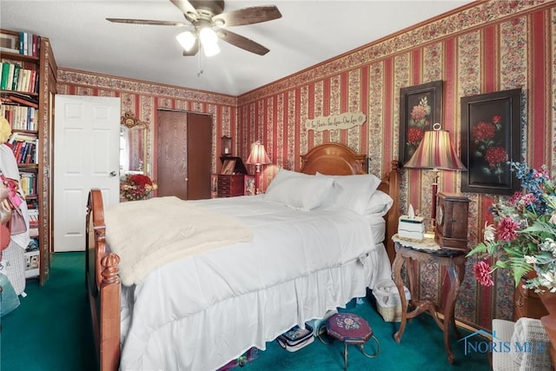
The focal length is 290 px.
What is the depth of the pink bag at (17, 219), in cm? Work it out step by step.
Edge pixels: (13, 207), (19, 234)
Actual span ≈ 19.7 cm
Span in the image = sqrt((19 - 13)^2 + (234 - 207)^2) = 28 px
Depth = focal length * actual span / span in the image = 290 * 19.7 / 28 = 204.0 cm
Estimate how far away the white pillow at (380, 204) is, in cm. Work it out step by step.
Edge pixels: (381, 191), (370, 216)
Actual span ≈ 24.7 cm
Span in the image = sqrt((381 - 370)^2 + (216 - 191)^2) = 27 px
Depth = focal length * actual span / span in the image = 290 * 24.7 / 27 = 265.3 cm
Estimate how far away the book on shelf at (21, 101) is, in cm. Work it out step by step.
Edge pixels: (7, 95), (38, 104)
Actual span ≈ 31.9 cm
Span in the image = sqrt((38 - 7)^2 + (104 - 95)^2) = 32 px
Depth = focal length * actual span / span in the image = 290 * 31.9 / 32 = 289.1 cm
